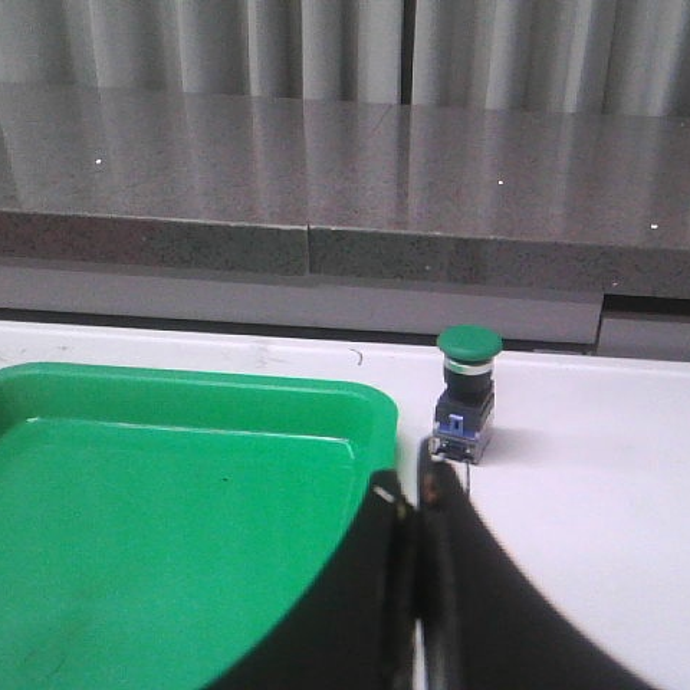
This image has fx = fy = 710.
gripper pushed 40 centimeters where it points... still short of the green cap? Reply YES or NO. Answer: NO.
lateral delta fingertips to the green tray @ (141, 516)
Roughly is fine. Answer: 14 centimeters left.
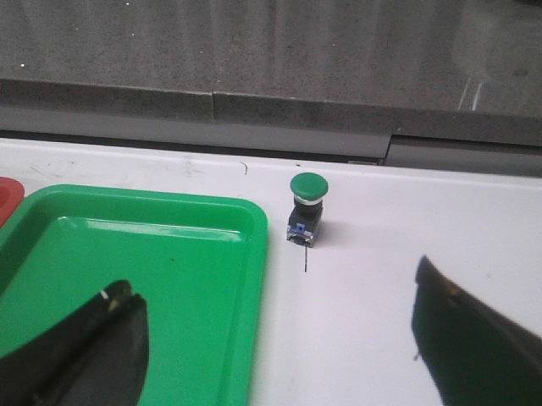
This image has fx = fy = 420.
gripper pushed 73 centimeters where it points... still short of the red tray @ (15, 188)? Reply YES or NO. Answer: NO.
lateral delta fingertips to the green cap
Roughly is fine. Answer: 4 centimeters right.
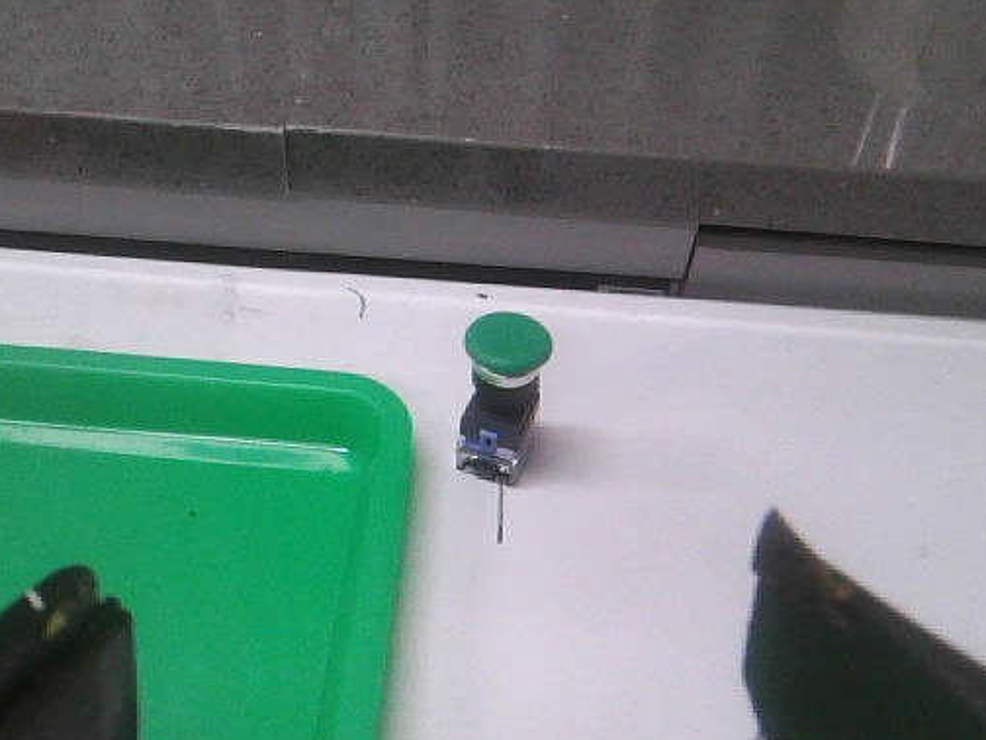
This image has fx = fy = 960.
gripper pushed 46 centimeters where it points... still short of the green tray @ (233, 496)? Reply YES or NO. Answer: NO.
lateral delta fingertips to the green cap
Roughly is fine. Answer: 4 centimeters right.
